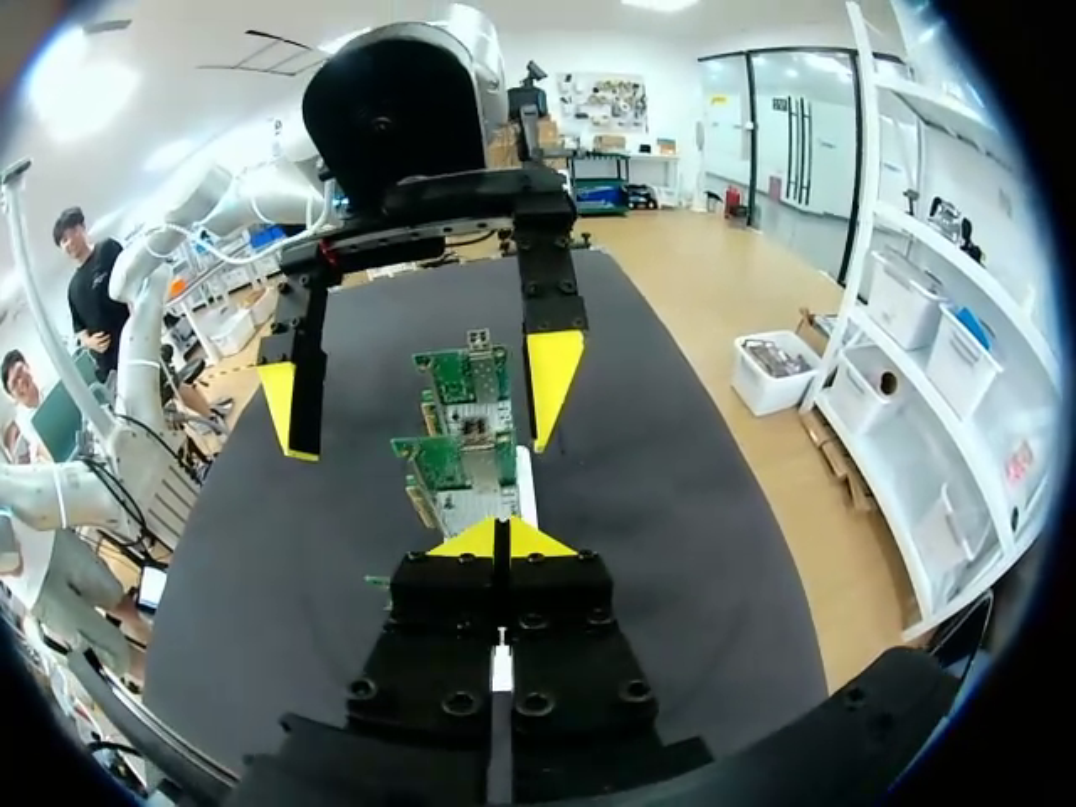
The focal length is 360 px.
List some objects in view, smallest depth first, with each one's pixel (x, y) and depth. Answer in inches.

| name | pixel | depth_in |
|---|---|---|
| green circuit board | [439, 461] | 7.5 |
| green circuit board | [456, 377] | 9.5 |
| white plastic bin | [764, 394] | 46.2 |
| white plastic bin | [236, 330] | 92.4 |
| cardboard box | [602, 142] | 126.0 |

